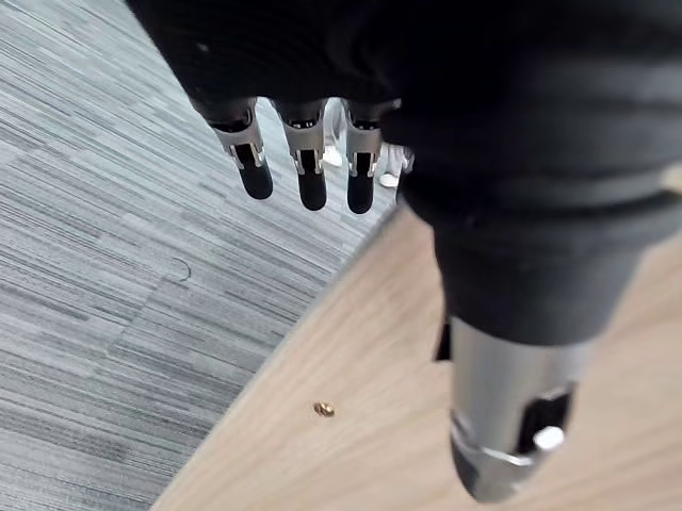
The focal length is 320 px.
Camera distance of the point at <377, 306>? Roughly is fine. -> 9 cm
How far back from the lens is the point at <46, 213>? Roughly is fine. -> 78 cm
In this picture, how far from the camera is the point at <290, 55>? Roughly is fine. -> 6 cm
